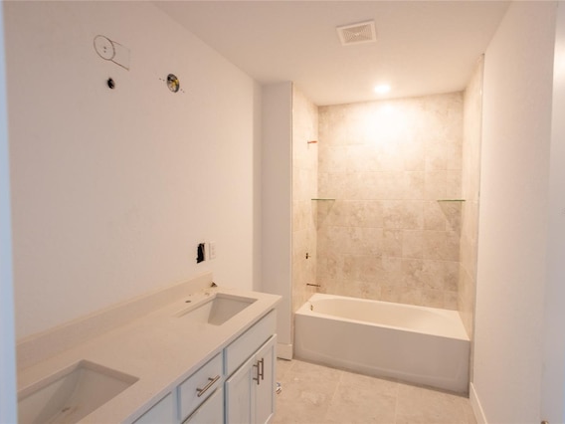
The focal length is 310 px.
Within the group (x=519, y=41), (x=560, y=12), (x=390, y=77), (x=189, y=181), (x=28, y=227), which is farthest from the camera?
(x=390, y=77)

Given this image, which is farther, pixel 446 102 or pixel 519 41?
pixel 446 102

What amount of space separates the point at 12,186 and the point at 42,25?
61 centimetres

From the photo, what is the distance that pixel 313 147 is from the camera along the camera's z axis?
3.44 m

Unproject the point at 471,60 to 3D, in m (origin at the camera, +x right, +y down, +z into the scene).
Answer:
(1.39, -1.11, 2.30)

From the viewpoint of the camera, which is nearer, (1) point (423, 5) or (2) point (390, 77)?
(1) point (423, 5)

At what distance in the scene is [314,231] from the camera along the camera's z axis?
3.52 metres

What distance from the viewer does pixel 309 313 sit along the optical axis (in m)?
3.02

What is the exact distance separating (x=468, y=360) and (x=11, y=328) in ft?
9.65

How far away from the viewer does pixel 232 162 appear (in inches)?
95.6

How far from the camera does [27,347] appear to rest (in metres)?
1.11

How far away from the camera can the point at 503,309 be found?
5.35 ft

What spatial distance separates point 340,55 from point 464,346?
243 cm

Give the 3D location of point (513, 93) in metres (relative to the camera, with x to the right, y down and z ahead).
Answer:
(1.12, -0.58, 1.52)

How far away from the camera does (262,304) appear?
1.81 m

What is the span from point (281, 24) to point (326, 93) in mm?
1306

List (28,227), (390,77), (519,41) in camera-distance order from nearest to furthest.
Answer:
(28,227) → (519,41) → (390,77)

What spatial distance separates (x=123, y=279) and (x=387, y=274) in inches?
104

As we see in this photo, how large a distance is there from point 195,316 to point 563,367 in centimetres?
160

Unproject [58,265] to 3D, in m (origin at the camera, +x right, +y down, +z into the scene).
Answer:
(-0.90, 0.21, 1.24)

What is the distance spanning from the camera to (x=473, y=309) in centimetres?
233

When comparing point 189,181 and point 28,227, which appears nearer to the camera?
point 28,227

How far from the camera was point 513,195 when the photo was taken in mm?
1502
